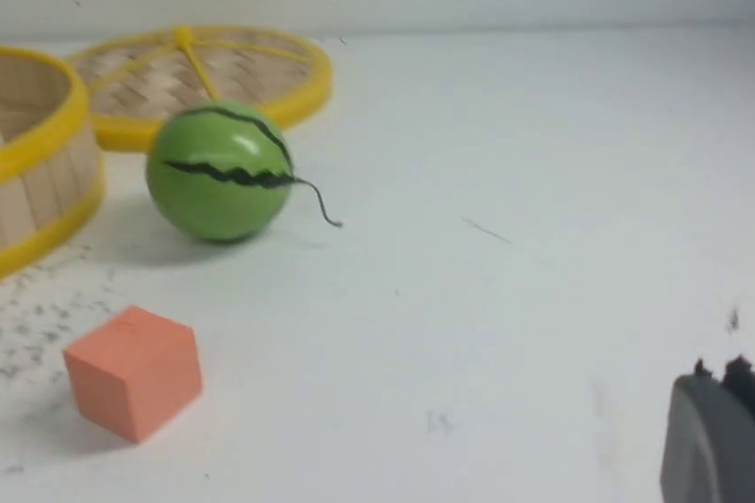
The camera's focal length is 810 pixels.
(1) Hey, how wide's the small orange cube?
Solution: 5.5 cm.
